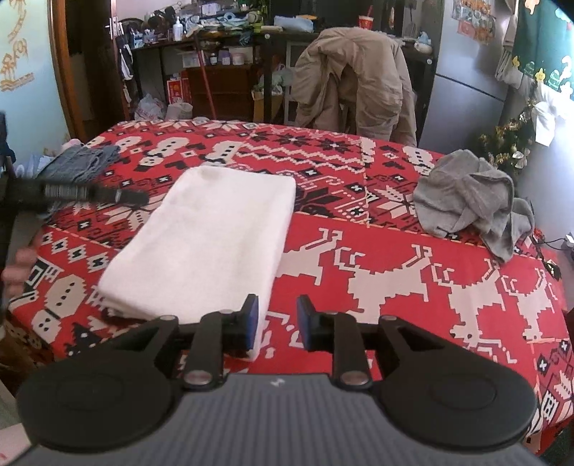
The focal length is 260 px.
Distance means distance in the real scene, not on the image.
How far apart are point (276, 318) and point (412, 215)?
0.237m

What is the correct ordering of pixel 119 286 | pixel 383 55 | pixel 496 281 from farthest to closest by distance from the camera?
pixel 383 55
pixel 496 281
pixel 119 286

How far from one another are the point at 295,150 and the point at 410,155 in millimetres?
241

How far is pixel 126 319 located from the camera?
213 mm

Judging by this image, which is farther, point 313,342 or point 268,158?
point 268,158

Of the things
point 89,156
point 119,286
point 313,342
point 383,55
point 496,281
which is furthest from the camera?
point 383,55

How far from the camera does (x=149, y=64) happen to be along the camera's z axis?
1863 millimetres

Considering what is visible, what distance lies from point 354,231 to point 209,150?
0.309 m

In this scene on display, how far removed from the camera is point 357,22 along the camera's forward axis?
1.319 m

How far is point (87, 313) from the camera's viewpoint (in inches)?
8.30

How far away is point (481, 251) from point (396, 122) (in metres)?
0.860

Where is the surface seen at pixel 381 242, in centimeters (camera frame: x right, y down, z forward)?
(12.3, 0.9, 29.3)

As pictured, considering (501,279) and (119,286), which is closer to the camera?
(119,286)

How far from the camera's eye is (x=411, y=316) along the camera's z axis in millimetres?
220

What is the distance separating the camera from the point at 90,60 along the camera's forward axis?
68.19 inches

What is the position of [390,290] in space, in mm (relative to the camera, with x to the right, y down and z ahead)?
(114, 56, 244)

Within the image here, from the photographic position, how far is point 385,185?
0.389m

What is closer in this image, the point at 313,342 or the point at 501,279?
the point at 313,342

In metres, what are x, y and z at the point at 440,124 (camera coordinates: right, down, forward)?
(0.965, -0.652, 1.253)

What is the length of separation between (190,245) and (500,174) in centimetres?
41.2

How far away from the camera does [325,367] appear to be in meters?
0.189

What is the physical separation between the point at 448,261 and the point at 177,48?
6.997ft

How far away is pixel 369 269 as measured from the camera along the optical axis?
0.265 metres
